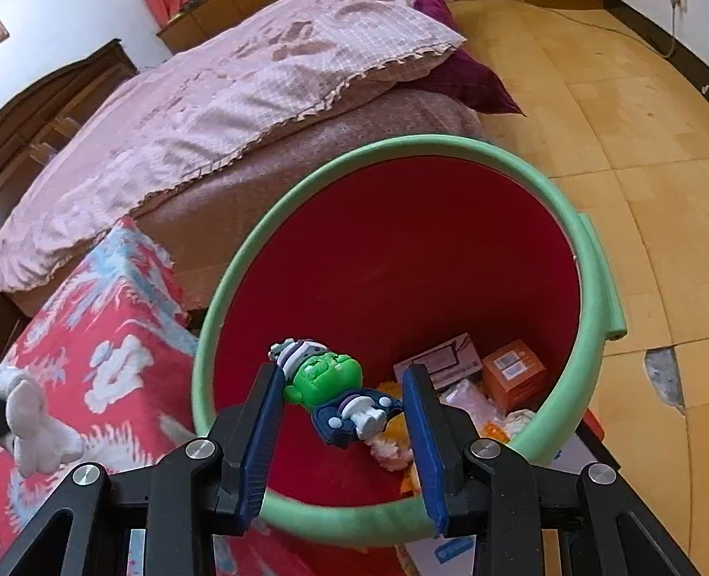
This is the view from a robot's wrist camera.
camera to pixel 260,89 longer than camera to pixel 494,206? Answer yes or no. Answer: Yes.
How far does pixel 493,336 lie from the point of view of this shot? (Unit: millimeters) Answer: Approx. 377 millimeters.
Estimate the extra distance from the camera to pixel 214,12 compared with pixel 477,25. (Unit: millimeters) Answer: Approx. 716 millimeters.
